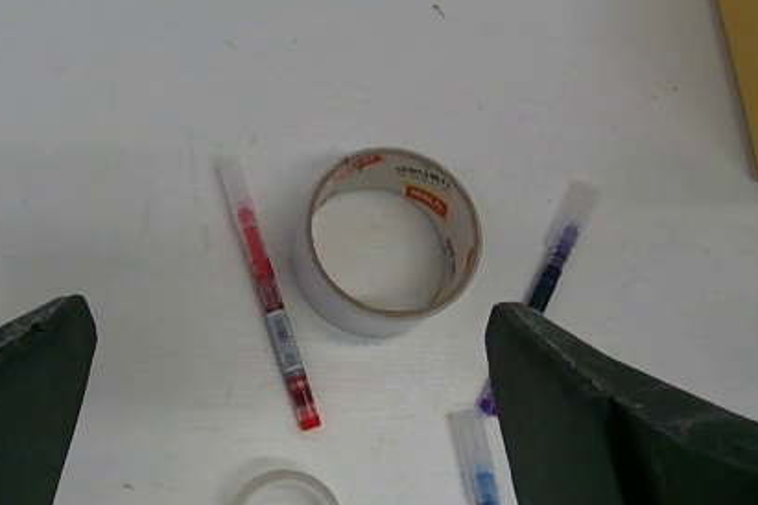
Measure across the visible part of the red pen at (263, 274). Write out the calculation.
True size: about 14.1 cm
Edge pixels: (228, 160), (310, 427)
Size in pixels = sqrt((310 - 228)^2 + (427 - 160)^2) = 279 px
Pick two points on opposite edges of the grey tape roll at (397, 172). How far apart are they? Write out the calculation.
True size: about 9.2 cm
Edge pixels: (316, 310), (453, 173)
Size in pixels = sqrt((453 - 316)^2 + (310 - 173)^2) = 194 px
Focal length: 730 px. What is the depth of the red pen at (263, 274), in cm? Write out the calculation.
Depth = focal length * true size / size in pixels = 730 * 14.1 / 279 = 36.9 cm
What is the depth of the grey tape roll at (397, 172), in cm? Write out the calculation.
Depth = focal length * true size / size in pixels = 730 * 9.2 / 194 = 34.6 cm
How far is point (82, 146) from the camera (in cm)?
37.2
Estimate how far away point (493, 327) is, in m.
0.149
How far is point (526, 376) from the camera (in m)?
0.124
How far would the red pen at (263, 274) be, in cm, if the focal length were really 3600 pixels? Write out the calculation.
Depth = focal length * true size / size in pixels = 3600 * 14.1 / 279 = 181.9 cm
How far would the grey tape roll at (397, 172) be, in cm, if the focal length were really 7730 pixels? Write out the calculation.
Depth = focal length * true size / size in pixels = 7730 * 9.2 / 194 = 366.6 cm
